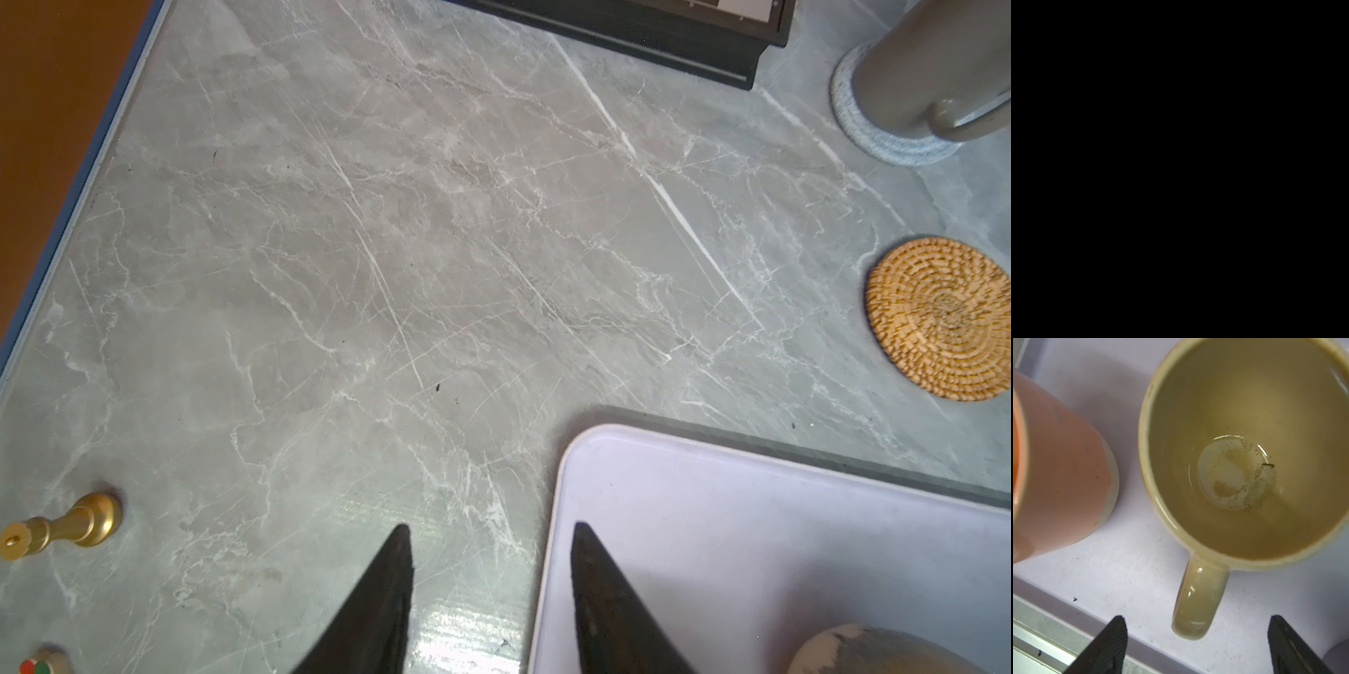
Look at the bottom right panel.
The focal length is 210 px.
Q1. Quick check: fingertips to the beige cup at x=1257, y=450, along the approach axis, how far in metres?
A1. ~0.09m

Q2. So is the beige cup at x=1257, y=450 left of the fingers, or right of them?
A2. right

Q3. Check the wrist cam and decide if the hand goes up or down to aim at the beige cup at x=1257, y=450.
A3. up

